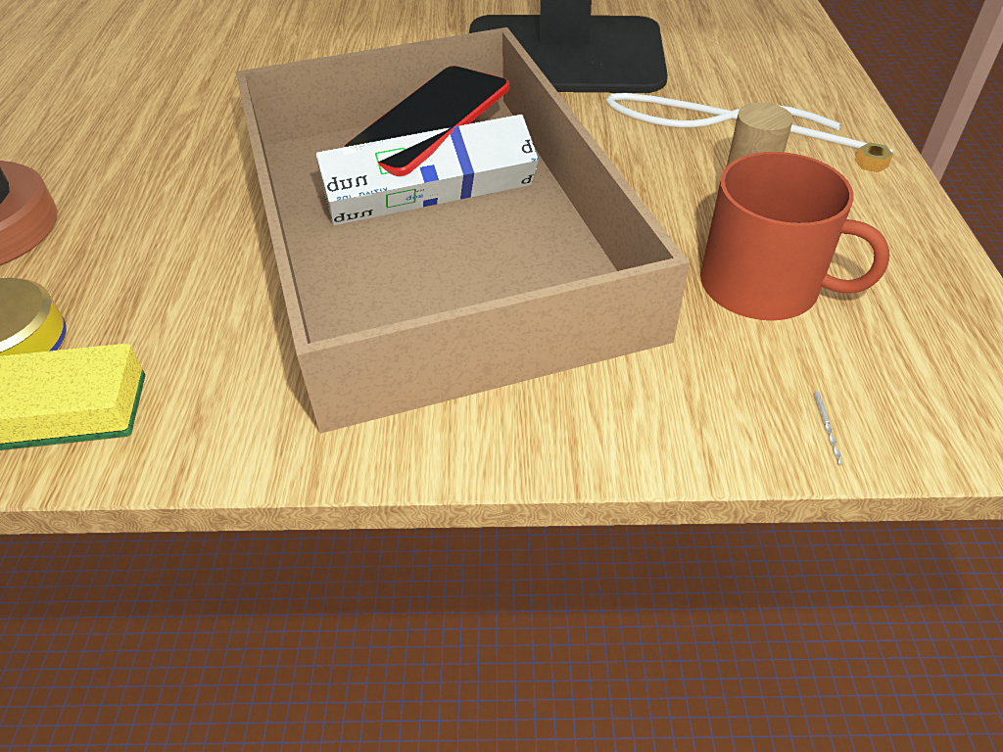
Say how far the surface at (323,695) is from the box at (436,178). approximately 0.952 metres
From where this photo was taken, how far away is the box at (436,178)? approximately 0.663 metres
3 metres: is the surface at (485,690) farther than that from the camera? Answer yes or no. no
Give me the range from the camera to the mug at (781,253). approximately 0.550 metres
